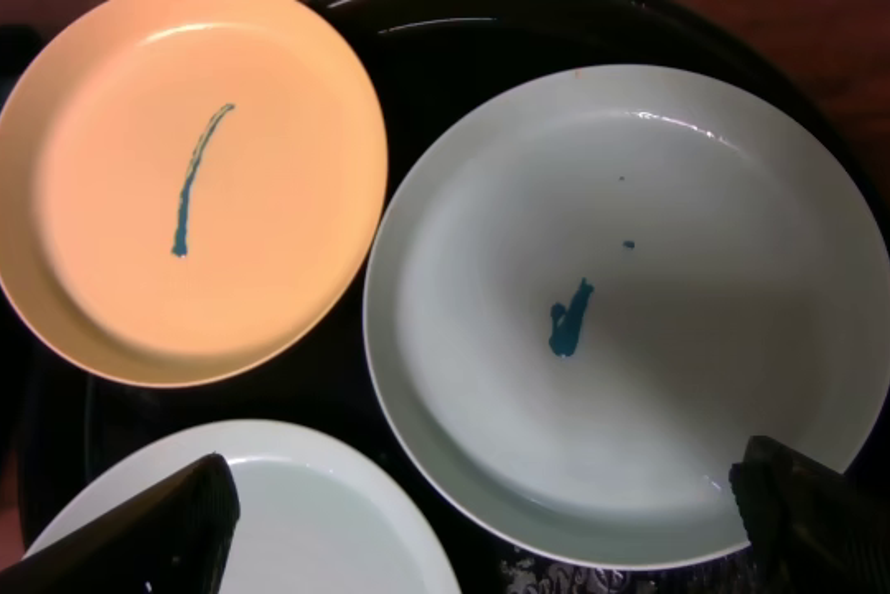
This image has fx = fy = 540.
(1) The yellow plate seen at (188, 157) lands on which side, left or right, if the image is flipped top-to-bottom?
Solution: left
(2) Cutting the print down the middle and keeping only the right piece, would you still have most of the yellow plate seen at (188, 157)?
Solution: no
